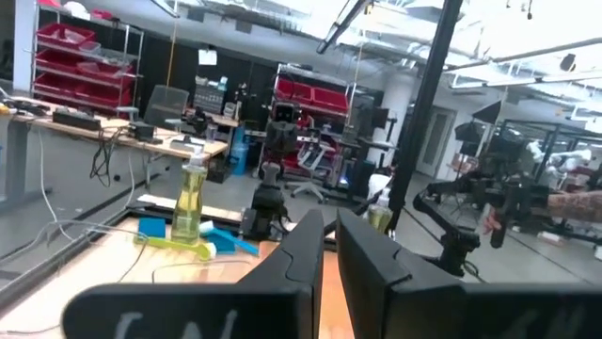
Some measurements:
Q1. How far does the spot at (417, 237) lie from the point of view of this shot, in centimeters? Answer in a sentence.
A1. The depth of the spot at (417, 237) is 362.7 cm.

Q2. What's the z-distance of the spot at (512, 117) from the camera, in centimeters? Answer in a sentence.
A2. The camera is separated from the spot at (512, 117) by 515.7 cm.

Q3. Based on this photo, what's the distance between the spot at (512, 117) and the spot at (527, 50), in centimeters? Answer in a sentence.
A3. The direct distance between the spot at (512, 117) and the spot at (527, 50) works out to 119.7 cm.

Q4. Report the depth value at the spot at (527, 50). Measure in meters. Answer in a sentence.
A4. Measured from the camera, the spot at (527, 50) is 4.352 m away.

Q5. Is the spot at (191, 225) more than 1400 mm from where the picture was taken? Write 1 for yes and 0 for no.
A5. 0

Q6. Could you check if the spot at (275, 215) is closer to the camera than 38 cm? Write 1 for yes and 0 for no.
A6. 0

